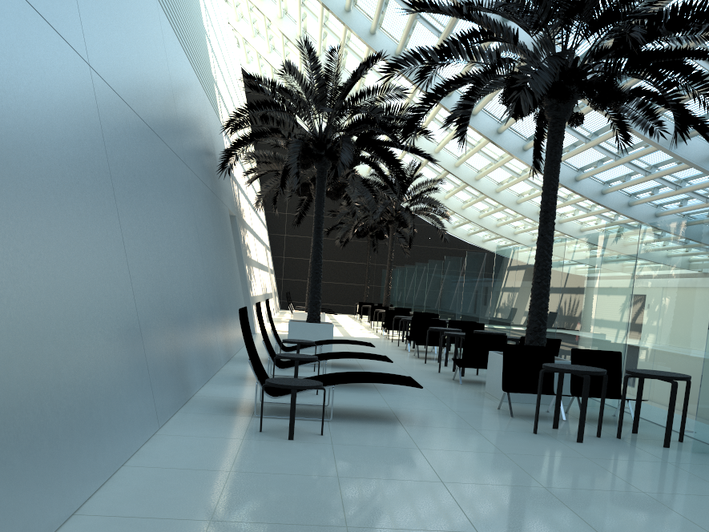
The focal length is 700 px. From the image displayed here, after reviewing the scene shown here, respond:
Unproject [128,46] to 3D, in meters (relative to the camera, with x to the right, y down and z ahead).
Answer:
(-2.58, -2.45, 8.51)

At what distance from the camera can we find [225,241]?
15668mm

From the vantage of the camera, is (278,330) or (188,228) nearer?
(188,228)

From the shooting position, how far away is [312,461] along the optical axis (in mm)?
5611

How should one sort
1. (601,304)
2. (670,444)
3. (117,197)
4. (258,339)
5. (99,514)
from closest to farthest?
(99,514) < (117,197) < (670,444) < (601,304) < (258,339)

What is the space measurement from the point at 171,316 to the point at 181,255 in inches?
63.5

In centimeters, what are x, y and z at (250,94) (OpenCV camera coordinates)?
(-573, -928, 4062)

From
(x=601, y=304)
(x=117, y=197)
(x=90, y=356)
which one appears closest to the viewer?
(x=90, y=356)

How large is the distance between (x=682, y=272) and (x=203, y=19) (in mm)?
15265

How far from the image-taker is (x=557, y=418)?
7962 mm

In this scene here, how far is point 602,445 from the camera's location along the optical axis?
7148mm

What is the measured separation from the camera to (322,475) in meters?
5.21

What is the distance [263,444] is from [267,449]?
0.70 ft

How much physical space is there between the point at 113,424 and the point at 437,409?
474 centimetres

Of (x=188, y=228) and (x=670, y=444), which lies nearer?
(x=670, y=444)

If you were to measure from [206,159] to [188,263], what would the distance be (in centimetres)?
514

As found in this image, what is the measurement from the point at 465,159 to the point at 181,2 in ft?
46.1

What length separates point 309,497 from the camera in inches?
181

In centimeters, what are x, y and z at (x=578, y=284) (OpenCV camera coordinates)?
(383, 33, 1206)

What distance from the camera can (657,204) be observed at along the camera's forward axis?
22.7 meters

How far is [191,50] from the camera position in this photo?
51.4 feet

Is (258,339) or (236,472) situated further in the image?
(258,339)

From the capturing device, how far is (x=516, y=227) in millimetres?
34879
